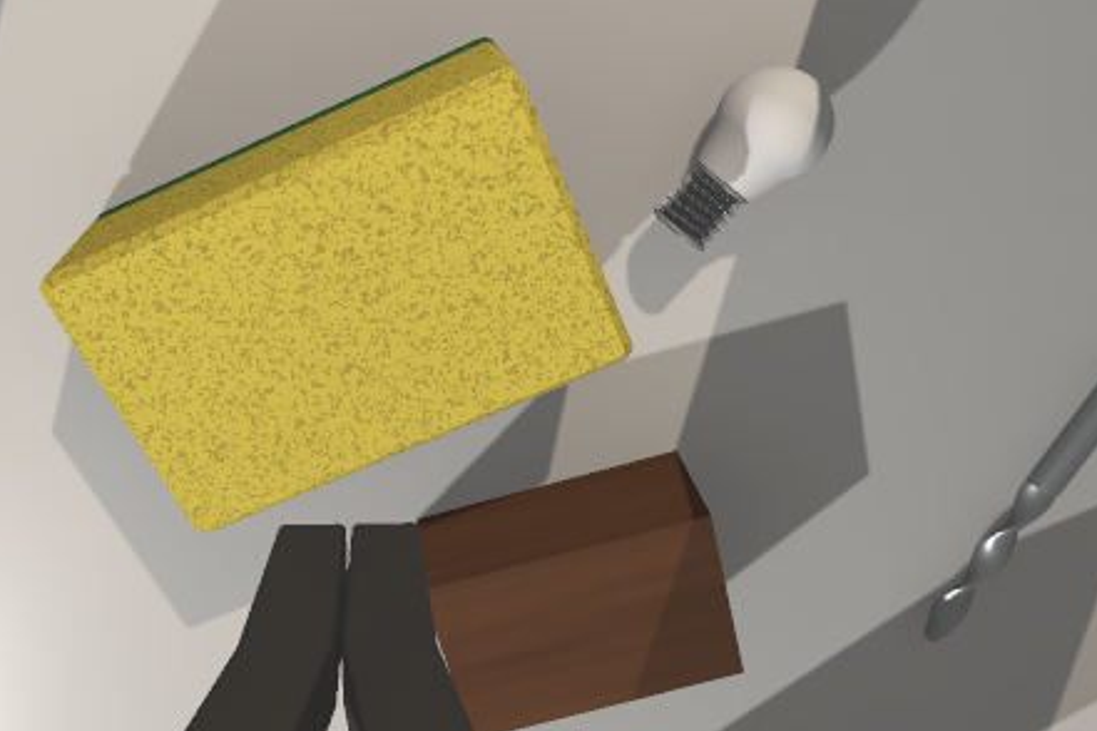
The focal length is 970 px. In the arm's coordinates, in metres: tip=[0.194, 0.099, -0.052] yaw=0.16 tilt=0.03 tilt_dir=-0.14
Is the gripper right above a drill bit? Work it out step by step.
Drill bit: at (1046, 483)
Where the gripper would land: (357, 395)
Gap right in the picture ≈ 0.165 m
Gap up in the picture ≈ -0.048 m
Picture right, in the arm's axes = (cos(yaw), sin(yaw)) = (cos(0.16), sin(0.16)) = (0.987, 0.159)
Picture up, in the arm's axes = (-sin(yaw), cos(yaw)) = (-0.159, 0.987)
Move = gap right · picture right + gap up · picture up = 0.165 · (0.987, 0.159) + (-0.048) · (-0.159, 0.987) = (0.170, -0.021) m
Goal = tip + move = (0.194, 0.099) + (0.170, -0.021) = (0.364, 0.078) m
Length of the move = √(0.170² + (-0.021)²) = 0.171 m
Lined up (within 0.02 m)? 0.171 ≥ 0.02, so no
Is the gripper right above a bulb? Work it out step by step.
Bulb: at (752, 147)
Where the gripper would land: (357, 395)
Gap right in the picture ≈ 0.078 m
Gap up in the picture ≈ 0.041 m
Picture right, in the arm's axes = (cos(yaw), sin(yaw)) = (cos(0.16), sin(0.16)) = (0.987, 0.159)
Picture up, in the arm's axes = (-sin(yaw), cos(yaw)) = (-0.159, 0.987)
Move = gap right · picture right + gap up · picture up = 0.078 · (0.987, 0.159) + 0.041 · (-0.159, 0.987) = (0.070, 0.053) m
Goal = tip + move = (0.194, 0.099) + (0.070, 0.053) = (0.264, 0.152) m
Length of the move = √(0.070² + 0.053²) = 0.088 m
Lined up (within 0.02 m)? 0.088 ≥ 0.02, so no
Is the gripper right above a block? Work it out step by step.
Block: at (580, 595)
Where the gripper would land: (357, 395)
Gap right in the picture ≈ 0.047 m
Gap up in the picture ≈ -0.059 m
Picture right, in the arm's axes = (cos(yaw), sin(yaw)) = (cos(0.16), sin(0.16)) = (0.987, 0.159)
Picture up, in the arm's axes = (-sin(yaw), cos(yaw)) = (-0.159, 0.987)
Move = gap right · picture right + gap up · picture up = 0.047 · (0.987, 0.159) + (-0.059) · (-0.159, 0.987) = (0.056, -0.051) m
Goal = tip + move = (0.194, 0.099) + (0.056, -0.051) = (0.250, 0.048) m
Length of the move = √(0.056² + (-0.051)²) = 0.076 m
Lined up (within 0.02 m)? 0.076 ≥ 0.02, so no
